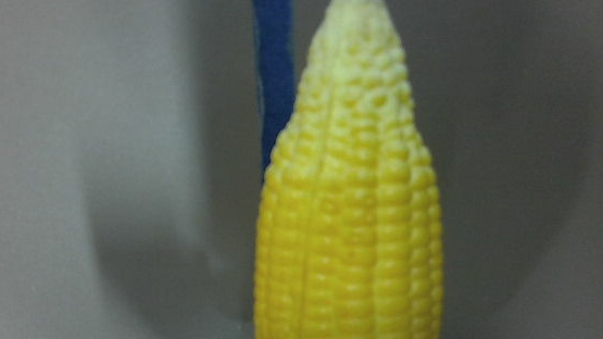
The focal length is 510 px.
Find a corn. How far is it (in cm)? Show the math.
Location: (351, 249)
Edge pixels: (259, 218), (440, 218)
Size in pixels = 440 - 259 = 181 px
Actual size: about 4.1 cm
Depth = focal length * actual size / size in pixels = 510 * 4.1 / 181 = 11.6 cm
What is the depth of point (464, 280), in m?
0.17
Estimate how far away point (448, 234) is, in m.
0.16
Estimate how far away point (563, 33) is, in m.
0.14
